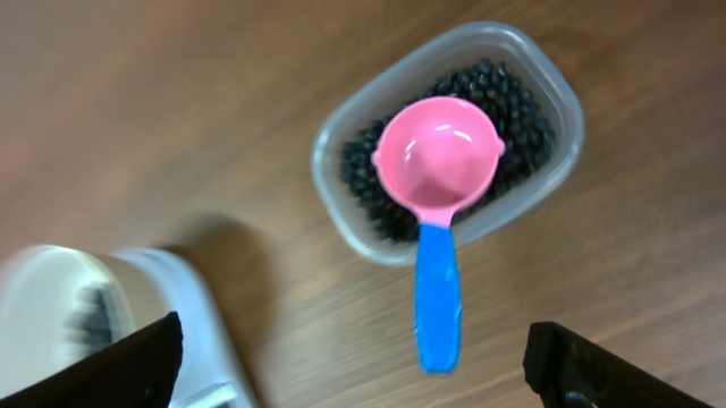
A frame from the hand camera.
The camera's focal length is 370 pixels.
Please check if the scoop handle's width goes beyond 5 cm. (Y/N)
N
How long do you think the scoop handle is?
8.1 cm or so.
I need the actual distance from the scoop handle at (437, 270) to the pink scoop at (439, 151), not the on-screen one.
The distance is about 8.5 cm.
